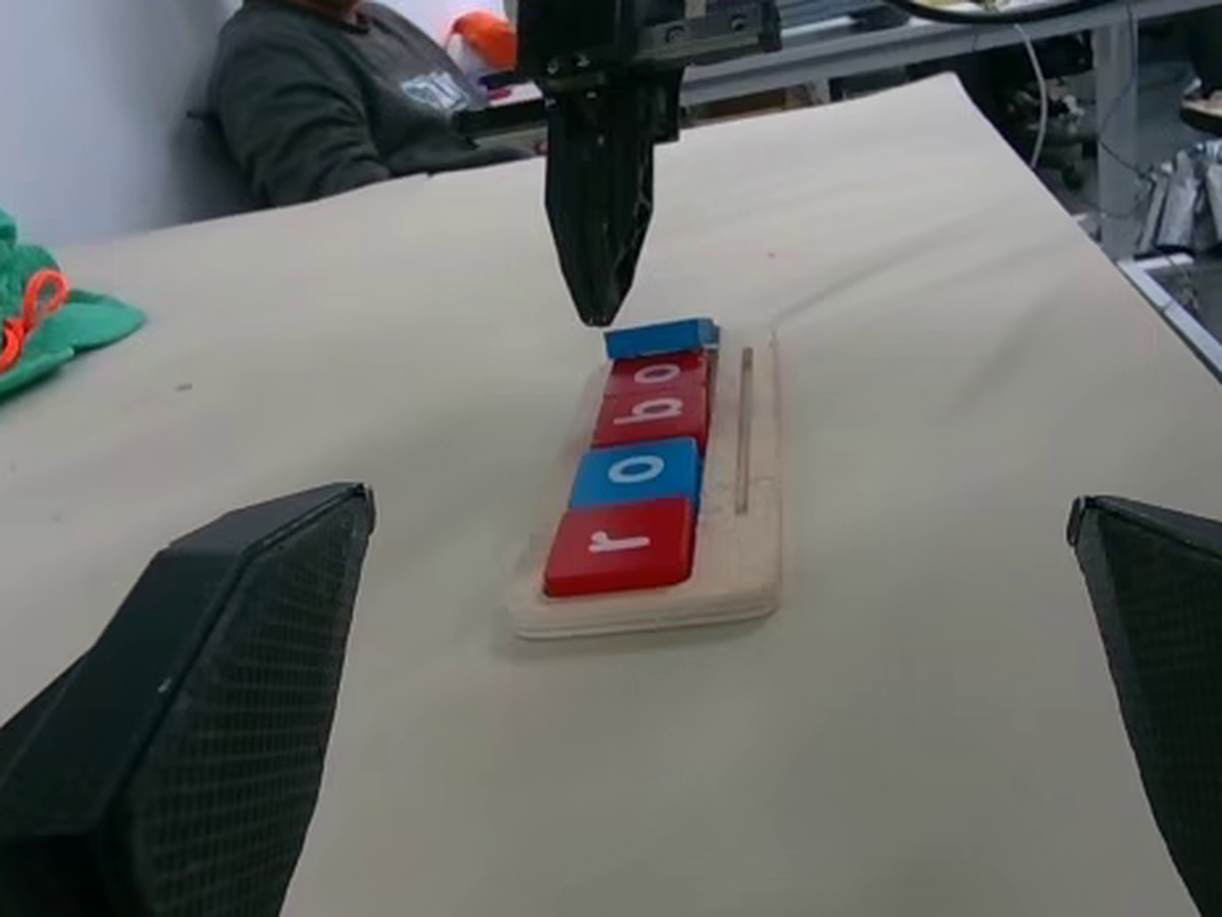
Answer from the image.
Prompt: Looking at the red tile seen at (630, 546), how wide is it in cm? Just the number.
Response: 3

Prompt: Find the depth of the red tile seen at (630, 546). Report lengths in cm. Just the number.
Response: 22

